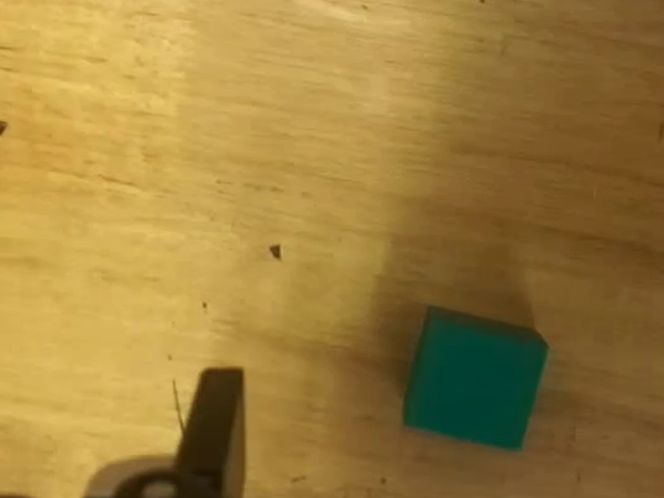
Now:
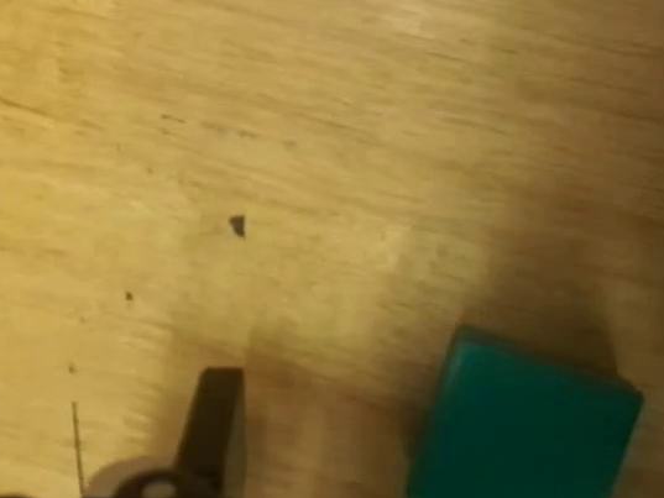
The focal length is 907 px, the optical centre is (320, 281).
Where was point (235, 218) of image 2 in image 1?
[273, 246]
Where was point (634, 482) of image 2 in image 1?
[551, 399]
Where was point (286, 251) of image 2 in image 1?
[309, 266]
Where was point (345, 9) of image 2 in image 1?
[335, 101]
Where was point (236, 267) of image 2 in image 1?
[276, 279]
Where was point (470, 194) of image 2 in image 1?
[429, 219]
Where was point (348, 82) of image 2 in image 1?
[341, 150]
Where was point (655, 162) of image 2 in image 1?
[549, 189]
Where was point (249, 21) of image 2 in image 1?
[270, 113]
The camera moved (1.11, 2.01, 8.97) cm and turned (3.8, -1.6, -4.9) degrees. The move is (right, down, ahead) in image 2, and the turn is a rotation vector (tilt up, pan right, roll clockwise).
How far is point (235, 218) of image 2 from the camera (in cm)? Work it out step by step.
Match in image 1: (273, 246)
Lens distortion: small
Corrected for the turn = (273, 246) rotated by (-3.8, 1.6, 4.9) degrees = (299, 303)
Parallax in y = 303 - 218 = 85 px
Pixels from centre = 303 - 281 = 22 px
Depth = (focal length · move down - pixels from centre · move ahead) / parallax = (907 · 2.01 - 22 · 8.97) / 85 = (1823.07 - 197.34) / 85 = 1625.73 / 85 = 19.1 cm
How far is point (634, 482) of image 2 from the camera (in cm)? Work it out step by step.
Match in image 1: (551, 399)
Lens distortion: small
Corrected for the turn = (551, 399) rotated by (-3.8, 1.6, 4.9) degrees = (567, 483)
Parallax in x = 567 - 634 = -67 px
Pixels from centre = 567 - 320 = 247 px
Depth = (focal length · move right - pixels from centre · move ahead) / parallax = (907 · 1.11 - 247 · 8.97) / (-67) = (1006.77 - 2215.59) / (-67) = -1208.82 / (-67) = 18.0 cm
